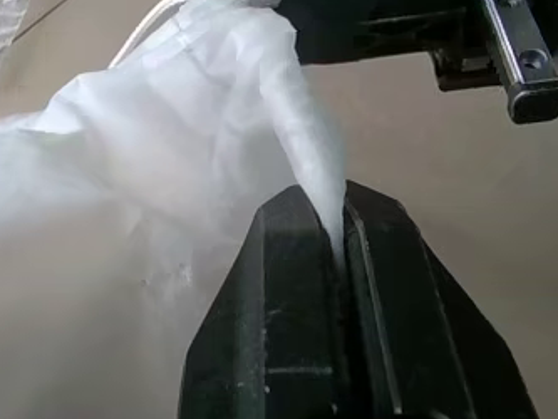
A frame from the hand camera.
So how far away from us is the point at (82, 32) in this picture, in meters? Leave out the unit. 0.287
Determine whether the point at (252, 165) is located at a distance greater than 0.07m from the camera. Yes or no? Yes.
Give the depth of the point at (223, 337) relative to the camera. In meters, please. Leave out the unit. 0.065
